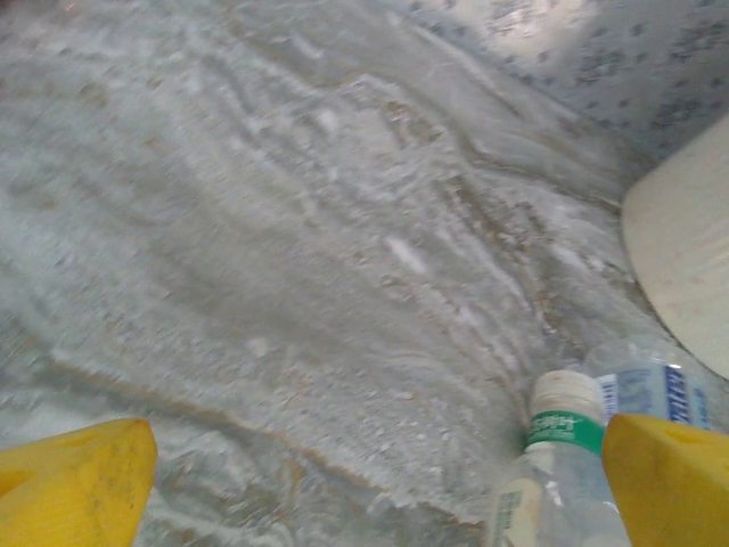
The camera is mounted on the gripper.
Which one is closer up, pixel (x=431, y=43) or the white cap at (x=566, y=391)?
Answer: white cap at (x=566, y=391)
Find the depth of pixel (x=145, y=172). (Unit: m) No need to be exact.
Answer: 0.24
camera to pixel (x=699, y=321) distance pls
(Unit: m) No need to be exact.
Answer: 0.35
how far away is pixel (x=134, y=356) from the camera in this shot
(Unit: m) No need to be exact.
Answer: 0.20
Need depth of pixel (x=660, y=522) from the camera. (Unit: m) No need to be exact.
Answer: 0.08
